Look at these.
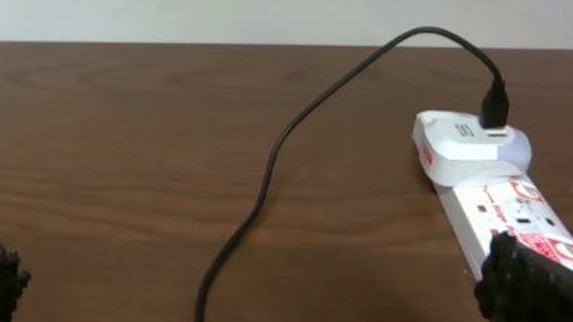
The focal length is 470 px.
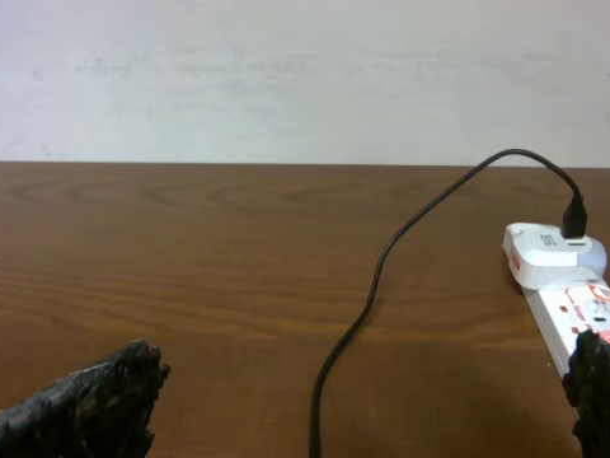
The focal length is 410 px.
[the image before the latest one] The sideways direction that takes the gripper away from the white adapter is left.
